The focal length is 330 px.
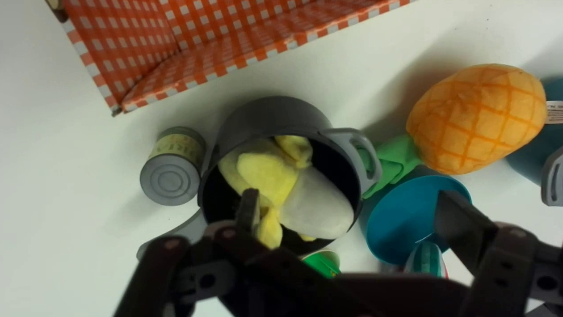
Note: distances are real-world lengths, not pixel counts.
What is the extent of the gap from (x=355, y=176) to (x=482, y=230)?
0.112m

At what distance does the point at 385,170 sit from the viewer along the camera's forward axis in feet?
0.959

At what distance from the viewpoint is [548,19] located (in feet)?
0.962

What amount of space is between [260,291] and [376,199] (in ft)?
0.815

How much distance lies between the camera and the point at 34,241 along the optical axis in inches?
12.42

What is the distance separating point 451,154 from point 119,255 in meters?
0.325

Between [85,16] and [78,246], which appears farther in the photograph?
[78,246]

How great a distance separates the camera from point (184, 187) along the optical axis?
24.4 centimetres

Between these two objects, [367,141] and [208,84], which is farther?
[208,84]

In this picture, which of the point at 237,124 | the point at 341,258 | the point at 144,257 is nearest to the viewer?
the point at 144,257

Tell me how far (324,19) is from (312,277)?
0.131 meters

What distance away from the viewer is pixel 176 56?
9.06 inches

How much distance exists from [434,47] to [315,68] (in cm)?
10.8

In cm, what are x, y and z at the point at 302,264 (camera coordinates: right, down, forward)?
(0.6, 3.0, 9.2)

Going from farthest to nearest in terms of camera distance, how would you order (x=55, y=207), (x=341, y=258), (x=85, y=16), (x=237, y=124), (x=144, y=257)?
(x=341, y=258) > (x=55, y=207) > (x=237, y=124) > (x=85, y=16) > (x=144, y=257)

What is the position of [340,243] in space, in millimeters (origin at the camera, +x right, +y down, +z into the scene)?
(66, 95, 367)

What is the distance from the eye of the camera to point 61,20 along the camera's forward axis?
0.483 feet

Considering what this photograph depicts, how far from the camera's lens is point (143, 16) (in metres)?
0.208

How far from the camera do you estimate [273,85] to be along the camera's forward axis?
28.3cm

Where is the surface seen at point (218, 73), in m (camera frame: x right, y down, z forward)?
(-0.031, -0.042, 0.163)

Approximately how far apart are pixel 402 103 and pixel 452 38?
0.223ft

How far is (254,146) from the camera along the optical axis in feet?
0.767

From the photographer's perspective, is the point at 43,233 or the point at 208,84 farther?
the point at 43,233
